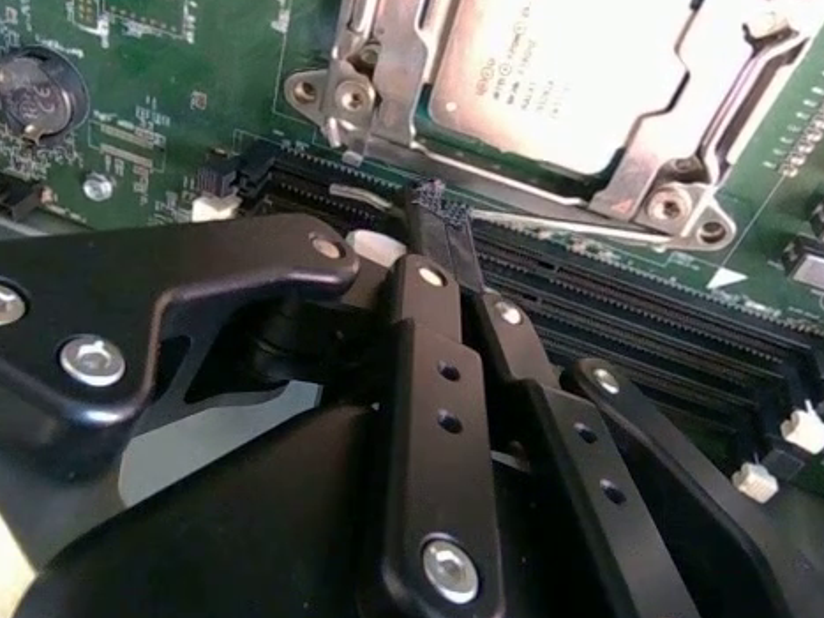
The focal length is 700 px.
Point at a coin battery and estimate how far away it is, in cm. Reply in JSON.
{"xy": [34, 92], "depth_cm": 17.0}
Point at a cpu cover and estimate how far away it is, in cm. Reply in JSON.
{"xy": [689, 142], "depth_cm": 13.5}
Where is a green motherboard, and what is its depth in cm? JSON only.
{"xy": [145, 7], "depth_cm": 15.6}
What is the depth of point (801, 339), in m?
0.157
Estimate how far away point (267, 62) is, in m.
0.156
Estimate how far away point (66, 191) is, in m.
0.195
